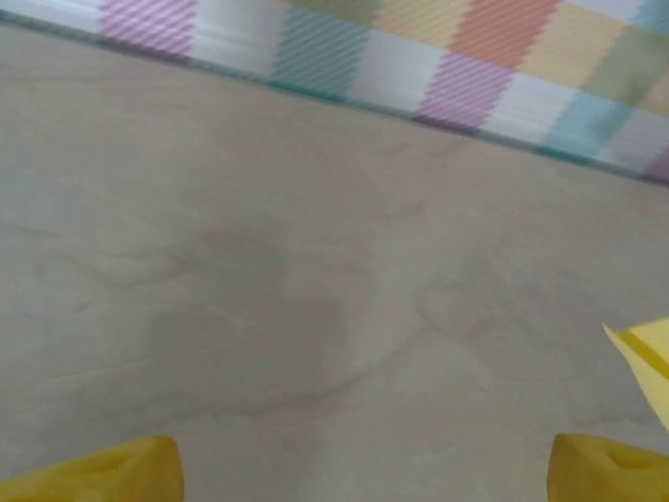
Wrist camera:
Query: So which is further, point (190,359) or point (588,292)?
Result: Point (588,292)
Query: What's the additional depth of point (580,276) compared with point (349,368), in metres? No need to be exact.
Result: About 0.15 meters
Query: Compute the depth of point (403,0) in camera coordinates. [metres] No need to be exact.
Result: About 0.54 meters
Query: Give me the depth of point (80,405). [metres] No need to be exact.
Result: About 0.34 meters
Query: In the actual world, point (349,368) is how far from point (403,0), in metres? No need to be exact.
Result: About 0.37 meters
Query: what depth is point (73,439) at
[metres] No need to be exact.
Result: About 0.33 meters
Query: From point (73,439), how far is point (80,405), in metres? No need to be exact.
Result: About 0.02 meters
